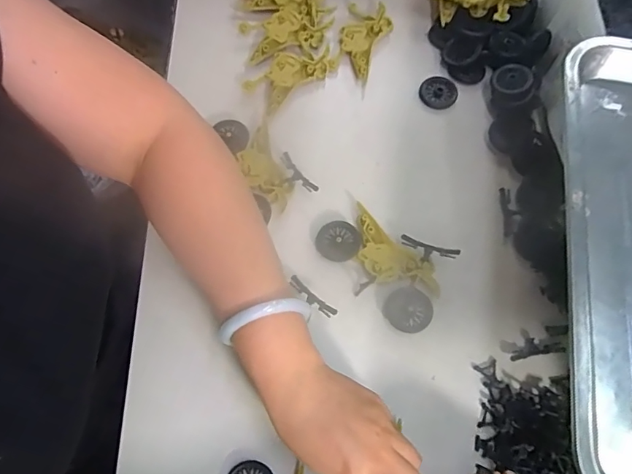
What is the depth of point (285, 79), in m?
0.474
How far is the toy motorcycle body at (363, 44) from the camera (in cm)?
50.1
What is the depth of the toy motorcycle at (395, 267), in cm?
41.5
